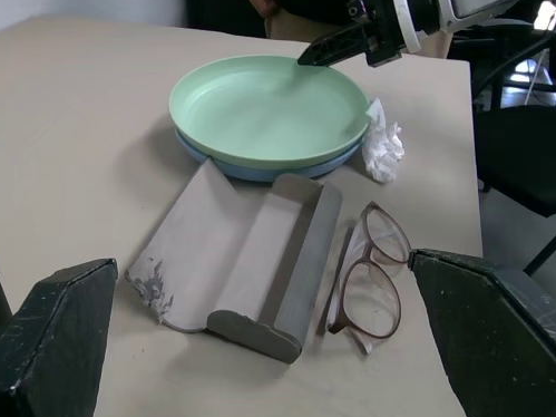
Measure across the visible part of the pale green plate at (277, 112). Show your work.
Real span ≈ 18.8 cm
Opposite edges: (171, 112), (364, 112)
Apparent span = 364 - 171 = 193 px
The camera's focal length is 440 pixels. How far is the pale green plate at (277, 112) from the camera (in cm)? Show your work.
Depth = focal length × real span / apparent span = 440 × 18.8 / 193 = 42.9 cm
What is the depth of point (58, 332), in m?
0.069
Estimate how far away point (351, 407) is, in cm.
22.2
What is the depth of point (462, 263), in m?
0.085
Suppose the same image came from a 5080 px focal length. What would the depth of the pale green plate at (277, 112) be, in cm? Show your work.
Depth = focal length × real span / apparent span = 5080 × 18.8 / 193 = 494.8 cm
